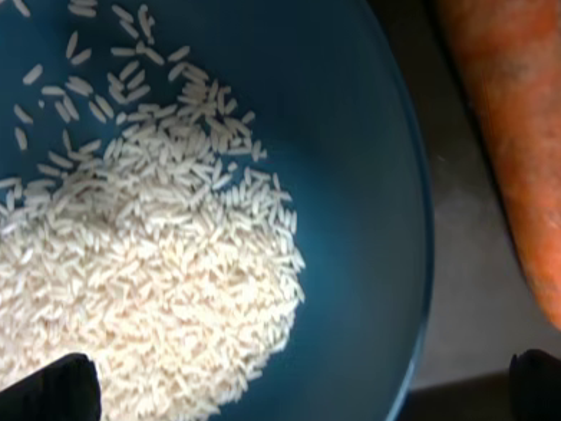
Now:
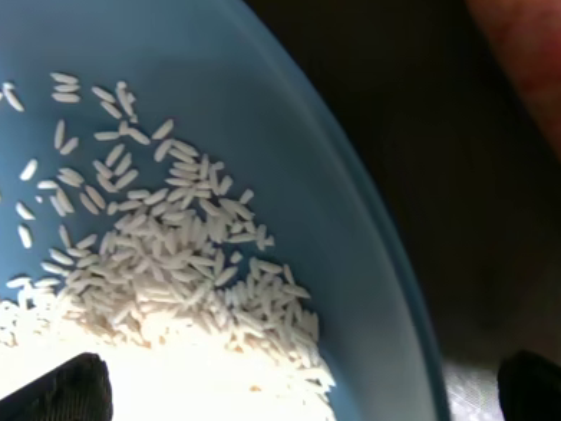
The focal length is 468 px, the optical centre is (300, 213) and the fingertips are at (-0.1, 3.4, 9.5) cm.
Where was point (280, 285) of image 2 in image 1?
[268, 189]
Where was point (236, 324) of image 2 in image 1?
[228, 220]
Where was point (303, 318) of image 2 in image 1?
[284, 216]
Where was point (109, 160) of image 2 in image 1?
[123, 74]
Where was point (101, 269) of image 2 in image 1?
[104, 172]
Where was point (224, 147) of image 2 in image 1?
[237, 73]
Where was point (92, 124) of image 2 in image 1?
[108, 39]
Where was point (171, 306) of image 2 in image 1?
[172, 206]
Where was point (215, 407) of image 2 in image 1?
[205, 288]
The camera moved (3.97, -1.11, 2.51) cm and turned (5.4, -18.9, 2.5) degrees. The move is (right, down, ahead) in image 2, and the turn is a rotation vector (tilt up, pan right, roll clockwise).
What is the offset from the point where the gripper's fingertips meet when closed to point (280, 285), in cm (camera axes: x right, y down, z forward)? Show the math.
Match in image 1: (268, 189)
Lens distortion: small
With the camera's turn undone = (268, 189) rotated by (-5.4, 18.9, -2.5) degrees = (425, 231)
Disparity in x = 425 − 280 = 145 px
Pixels from centre = 425 − 300 = 125 px
Depth = (focal length × move right − pixels from centre × move ahead) ÷ disparity = (468 × 3.97 − 125 × 2.51) ÷ 145 = (1857.96 − 313.75) ÷ 145 = 1544.21 ÷ 145 = 10.6 cm
Right of the camera = (x − centre x) × depth ÷ focal length = (280 − 300) × 10.6 ÷ 468 = -0.5 cm
Down from the camera = (y − centre y) × depth ÷ focal length = (285 − 213) × 10.6 ÷ 468 = 1.6 cm
Offset = (right, down, depth) − fingertips = (-0.5, 1.6, 10.6) − (-0.1, 3.4, 9.5) = (-0.4, -1.8, 1.1) cm
Between the fingers? no
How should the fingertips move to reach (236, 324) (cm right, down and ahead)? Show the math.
Match in image 1: (228, 220)
Lens distortion: small
With the camera's turn undone = (228, 220) rotated by (-5.4, 18.9, -2.5) degrees = (385, 265)
Disparity in x = 385 − 236 = 149 px
Pixels from centre = 385 − 300 = 85 px
Depth = (focal length × move right − pixels from centre × move ahead) ÷ disparity = (468 × 3.97 − 85 × 2.51) ÷ 149 = (1857.96 − 213.35) ÷ 149 = 1644.61 ÷ 149 = 11.0 cm
Right of the camera = (x − centre x) × depth ÷ focal length = (236 − 300) × 11.0 ÷ 468 = -1.5 cm
Down from the camera = (y − centre y) × depth ÷ focal length = (324 − 213) × 11.0 ÷ 468 = 2.6 cm
Offset = (right, down, depth) − fingertips = (-1.5, 2.6, 11.0) − (-0.1, 3.4, 9.5) = (-1.4, -0.8, 1.5) cm
Between the fingers? no
